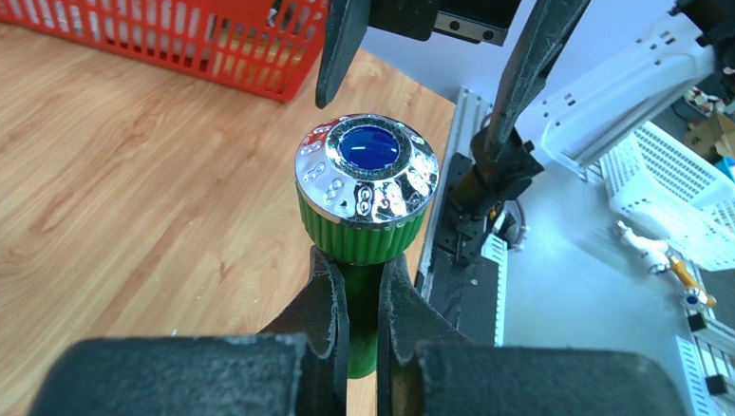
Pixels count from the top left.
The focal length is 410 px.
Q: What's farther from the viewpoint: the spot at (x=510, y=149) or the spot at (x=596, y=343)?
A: Ranking the spot at (x=510, y=149) and the spot at (x=596, y=343) by depth, the farther comes out as the spot at (x=596, y=343).
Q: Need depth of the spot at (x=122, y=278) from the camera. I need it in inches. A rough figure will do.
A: Along the camera's viewing axis, the spot at (x=122, y=278) is 15 in out.
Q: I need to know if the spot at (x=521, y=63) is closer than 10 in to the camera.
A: yep
